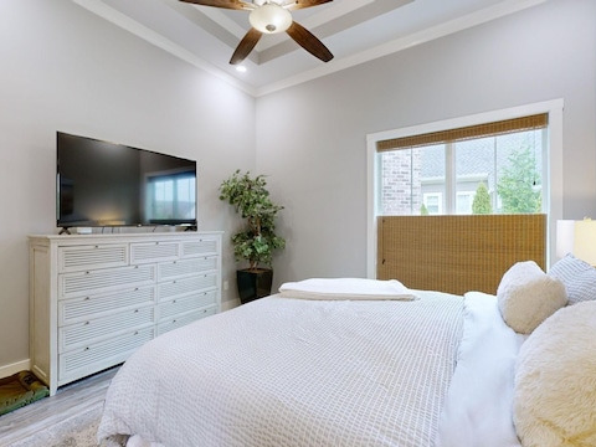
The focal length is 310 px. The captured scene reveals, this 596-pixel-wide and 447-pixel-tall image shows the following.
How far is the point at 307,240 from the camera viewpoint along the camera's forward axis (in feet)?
13.0

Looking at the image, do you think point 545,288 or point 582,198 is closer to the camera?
point 545,288

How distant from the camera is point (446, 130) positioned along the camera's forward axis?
3.08 meters

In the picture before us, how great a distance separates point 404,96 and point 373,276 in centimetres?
194

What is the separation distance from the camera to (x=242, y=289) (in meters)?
3.92

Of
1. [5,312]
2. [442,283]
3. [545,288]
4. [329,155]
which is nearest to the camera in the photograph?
[545,288]

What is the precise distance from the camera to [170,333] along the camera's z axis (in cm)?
141

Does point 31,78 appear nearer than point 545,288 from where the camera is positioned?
No

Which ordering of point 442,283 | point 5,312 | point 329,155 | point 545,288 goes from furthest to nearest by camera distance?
point 329,155, point 442,283, point 5,312, point 545,288

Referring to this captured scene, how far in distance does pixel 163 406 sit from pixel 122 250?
5.57 ft

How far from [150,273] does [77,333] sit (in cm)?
65

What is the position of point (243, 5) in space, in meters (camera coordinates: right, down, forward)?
(-0.37, -1.49, 2.14)

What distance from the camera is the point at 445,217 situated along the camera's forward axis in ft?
10.1

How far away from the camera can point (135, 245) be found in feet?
8.36

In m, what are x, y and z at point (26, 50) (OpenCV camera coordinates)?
(-2.06, -1.31, 2.36)

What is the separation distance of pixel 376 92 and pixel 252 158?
1.85 m

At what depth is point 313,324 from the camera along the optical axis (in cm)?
152

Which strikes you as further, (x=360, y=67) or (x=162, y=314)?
(x=360, y=67)

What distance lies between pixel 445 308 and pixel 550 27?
258 cm

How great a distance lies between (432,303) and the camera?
1874 millimetres

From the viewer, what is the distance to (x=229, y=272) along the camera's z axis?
13.3ft

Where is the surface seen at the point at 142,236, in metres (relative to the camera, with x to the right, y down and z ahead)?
(-1.30, 0.11, 2.60)

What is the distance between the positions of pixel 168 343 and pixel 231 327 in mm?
290
